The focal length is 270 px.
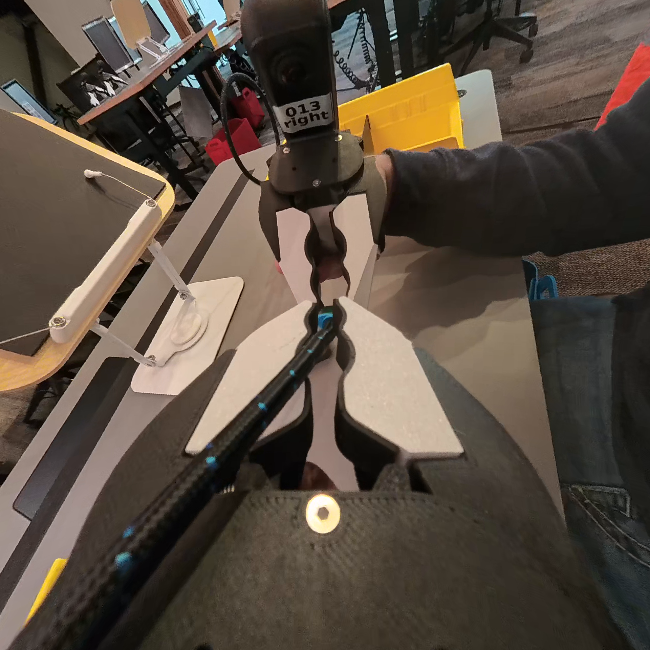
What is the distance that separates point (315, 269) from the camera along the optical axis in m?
0.186

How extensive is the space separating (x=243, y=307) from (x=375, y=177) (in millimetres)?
328

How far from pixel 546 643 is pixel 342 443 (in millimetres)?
45

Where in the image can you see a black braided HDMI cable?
[260, 404]

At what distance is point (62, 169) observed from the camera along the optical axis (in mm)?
356

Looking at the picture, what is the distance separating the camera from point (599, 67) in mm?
1495

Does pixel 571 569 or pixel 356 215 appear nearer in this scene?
pixel 571 569

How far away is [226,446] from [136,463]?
0.064 ft

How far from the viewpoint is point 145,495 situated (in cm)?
5.5

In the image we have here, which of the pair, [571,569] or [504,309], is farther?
[504,309]

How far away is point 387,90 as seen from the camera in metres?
0.460

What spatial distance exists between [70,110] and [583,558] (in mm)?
6912

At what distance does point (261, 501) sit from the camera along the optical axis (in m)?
0.051

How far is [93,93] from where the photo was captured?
1939 millimetres

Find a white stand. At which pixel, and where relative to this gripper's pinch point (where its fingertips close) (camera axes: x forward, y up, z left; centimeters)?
(190, 316), offset (34.3, 0.4, 24.1)

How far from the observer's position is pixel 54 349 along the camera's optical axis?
0.928 ft

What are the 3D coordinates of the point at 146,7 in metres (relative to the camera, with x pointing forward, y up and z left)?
(3.113, 3.623, 2.042)

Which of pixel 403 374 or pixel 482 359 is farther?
pixel 482 359

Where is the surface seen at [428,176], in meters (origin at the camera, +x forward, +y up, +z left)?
(0.263, 0.144, -0.100)
